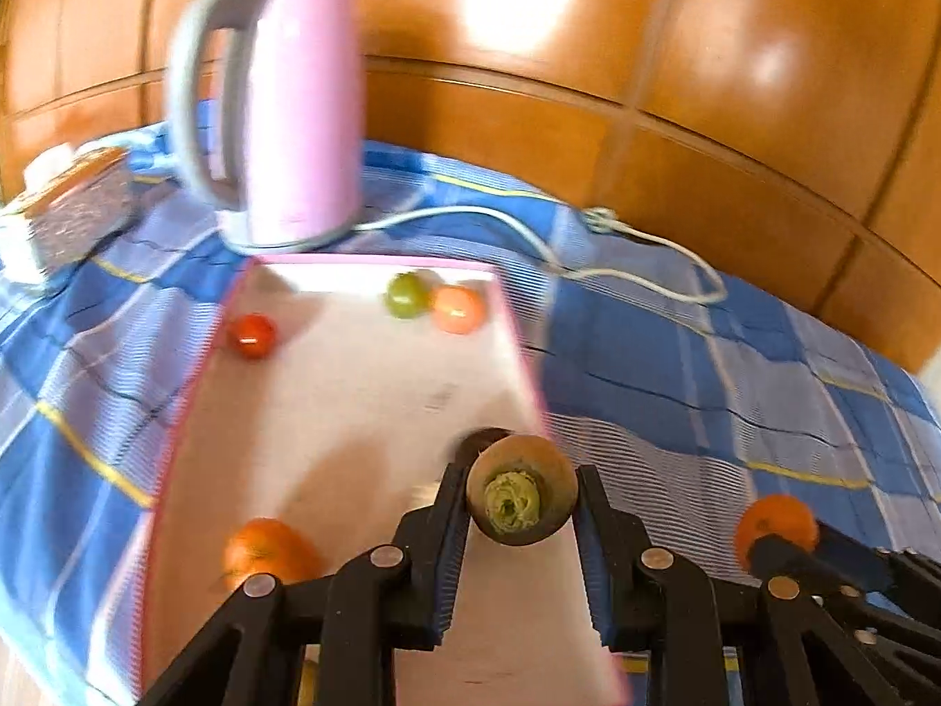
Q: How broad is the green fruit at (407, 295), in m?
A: Around 0.034 m
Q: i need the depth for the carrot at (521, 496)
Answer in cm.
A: Around 10.3 cm
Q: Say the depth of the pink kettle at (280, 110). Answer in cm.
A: Around 24.1 cm
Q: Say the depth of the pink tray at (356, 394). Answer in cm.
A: Around 23.9 cm
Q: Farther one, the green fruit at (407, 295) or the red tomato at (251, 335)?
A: The green fruit
